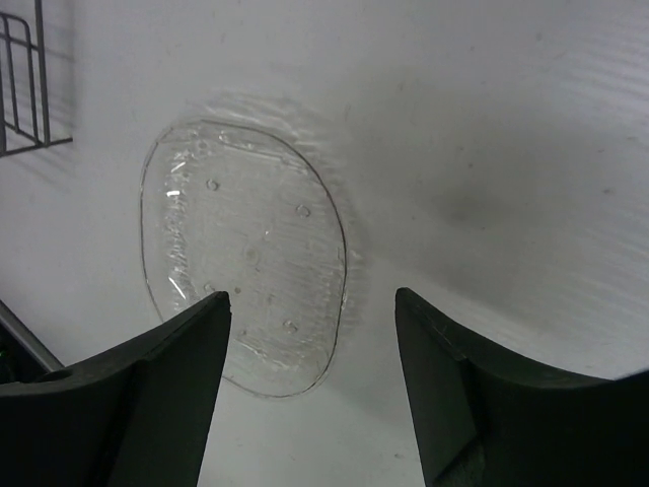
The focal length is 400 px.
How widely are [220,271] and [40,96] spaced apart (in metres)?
0.21

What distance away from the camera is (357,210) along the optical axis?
0.18 meters

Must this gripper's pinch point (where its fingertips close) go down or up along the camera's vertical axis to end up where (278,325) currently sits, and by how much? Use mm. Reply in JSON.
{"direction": "down", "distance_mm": 24}

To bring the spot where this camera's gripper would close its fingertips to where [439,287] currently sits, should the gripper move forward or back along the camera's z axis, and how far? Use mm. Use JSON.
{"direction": "forward", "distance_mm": 19}

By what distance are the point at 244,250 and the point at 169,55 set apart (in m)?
0.12

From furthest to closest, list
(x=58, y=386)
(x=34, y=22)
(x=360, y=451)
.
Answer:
(x=34, y=22), (x=360, y=451), (x=58, y=386)

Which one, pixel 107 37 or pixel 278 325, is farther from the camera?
pixel 107 37

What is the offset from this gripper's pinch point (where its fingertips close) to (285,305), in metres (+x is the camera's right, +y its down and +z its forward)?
(-0.017, 0.013, 0.068)

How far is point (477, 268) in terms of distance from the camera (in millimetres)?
158

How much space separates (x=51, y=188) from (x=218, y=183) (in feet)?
0.65

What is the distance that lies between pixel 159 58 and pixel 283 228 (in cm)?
12.3

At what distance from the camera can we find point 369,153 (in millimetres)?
171

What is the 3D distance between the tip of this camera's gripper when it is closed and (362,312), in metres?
0.05

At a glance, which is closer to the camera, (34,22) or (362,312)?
(362,312)

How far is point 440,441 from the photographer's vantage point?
0.301ft

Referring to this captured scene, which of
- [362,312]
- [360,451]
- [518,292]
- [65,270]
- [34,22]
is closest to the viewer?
[518,292]

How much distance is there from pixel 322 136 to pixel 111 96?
0.17 metres

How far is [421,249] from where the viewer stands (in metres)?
0.17

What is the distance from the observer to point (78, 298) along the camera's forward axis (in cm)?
34.7

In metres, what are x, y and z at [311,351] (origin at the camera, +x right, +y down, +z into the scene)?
(-0.008, 0.056, 0.215)

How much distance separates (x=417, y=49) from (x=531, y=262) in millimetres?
91

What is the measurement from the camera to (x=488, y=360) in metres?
0.08

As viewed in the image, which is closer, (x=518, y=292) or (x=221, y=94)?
(x=518, y=292)

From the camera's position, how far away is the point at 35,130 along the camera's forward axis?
0.30 metres

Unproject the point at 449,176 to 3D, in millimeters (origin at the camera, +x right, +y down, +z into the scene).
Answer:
(48, -27, 156)

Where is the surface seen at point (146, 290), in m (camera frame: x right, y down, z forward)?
(-0.129, 0.032, 0.286)

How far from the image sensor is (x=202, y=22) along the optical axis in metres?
0.20
